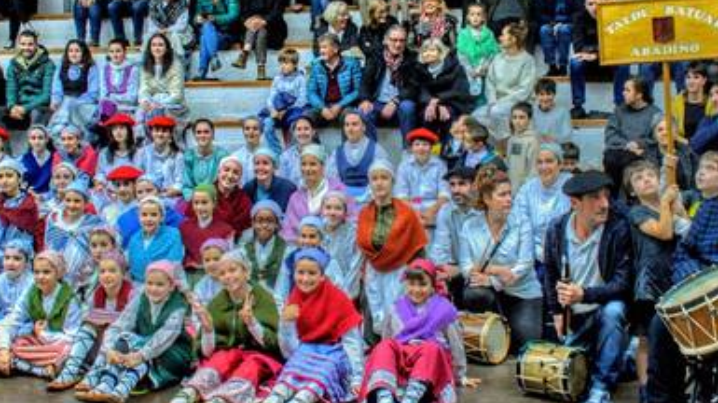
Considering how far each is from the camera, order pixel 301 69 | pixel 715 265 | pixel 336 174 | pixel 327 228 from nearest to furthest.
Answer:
1. pixel 715 265
2. pixel 327 228
3. pixel 336 174
4. pixel 301 69

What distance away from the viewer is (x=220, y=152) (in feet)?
37.3

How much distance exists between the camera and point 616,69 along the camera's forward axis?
12.2 metres

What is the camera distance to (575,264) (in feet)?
24.3

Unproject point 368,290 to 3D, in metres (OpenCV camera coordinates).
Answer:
(0.07, 0.61, 8.37)

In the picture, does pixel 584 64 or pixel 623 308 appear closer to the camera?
pixel 623 308

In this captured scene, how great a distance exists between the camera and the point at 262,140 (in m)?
11.7

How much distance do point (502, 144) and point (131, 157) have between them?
360 cm

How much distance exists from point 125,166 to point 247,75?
152 inches

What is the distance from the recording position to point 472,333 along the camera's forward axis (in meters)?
8.16

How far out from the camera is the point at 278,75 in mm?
12546

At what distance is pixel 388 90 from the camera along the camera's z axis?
39.6ft

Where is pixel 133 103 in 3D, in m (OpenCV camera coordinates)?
(-2.45, -1.07, 13.16)

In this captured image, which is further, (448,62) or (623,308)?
(448,62)

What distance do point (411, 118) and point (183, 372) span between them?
15.0 feet

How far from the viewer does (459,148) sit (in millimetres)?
10693

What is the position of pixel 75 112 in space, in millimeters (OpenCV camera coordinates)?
(-3065, -960, 13111)

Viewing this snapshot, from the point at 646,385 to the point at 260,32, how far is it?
8.81m

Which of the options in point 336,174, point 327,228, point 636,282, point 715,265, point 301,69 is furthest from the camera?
point 301,69

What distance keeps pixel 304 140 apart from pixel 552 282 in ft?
14.0

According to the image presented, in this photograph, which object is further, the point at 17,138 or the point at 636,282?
the point at 17,138

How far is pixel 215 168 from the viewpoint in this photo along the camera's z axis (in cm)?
1112

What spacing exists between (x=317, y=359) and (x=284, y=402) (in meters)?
0.48
